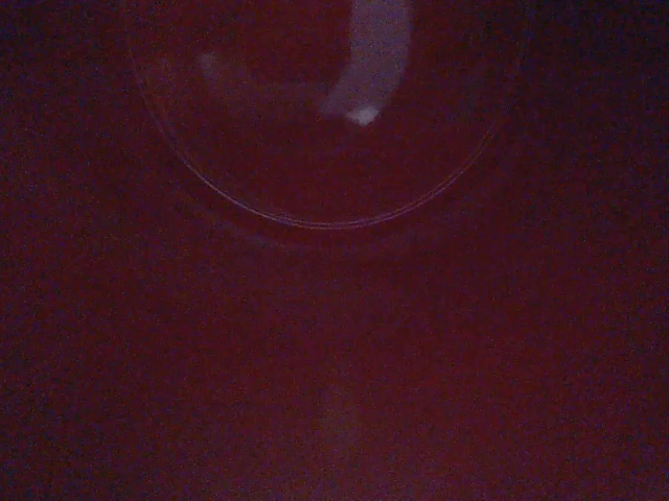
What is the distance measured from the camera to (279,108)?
0.329 ft

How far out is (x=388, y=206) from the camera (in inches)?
4.18

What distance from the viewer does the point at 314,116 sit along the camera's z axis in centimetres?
10.2
